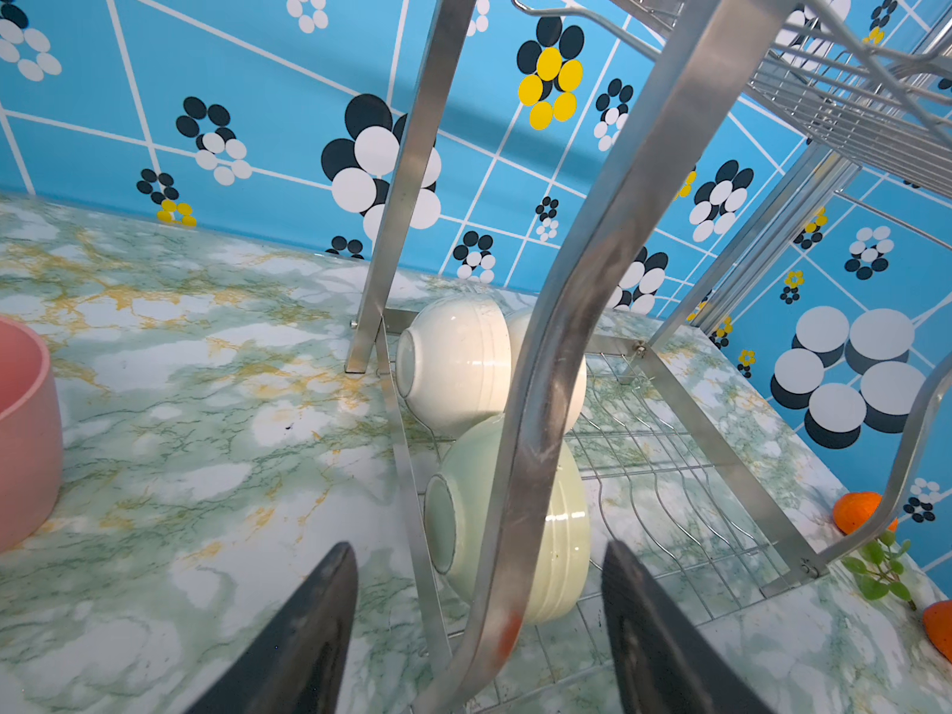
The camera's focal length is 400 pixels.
(1) Along the approach direction, how far must the gripper still advance to reach the rack leg at (447, 53), in m?
Solution: 0.235 m.
(2) How far must the fingertips go to be at the cream-white bowl at (459, 489), in m?
Solution: 0.134 m.
(3) Need to align with the rack leg at (447, 53): what's my horizontal and vertical correction, in m?
Solution: Left 0.015 m / up 0.123 m.
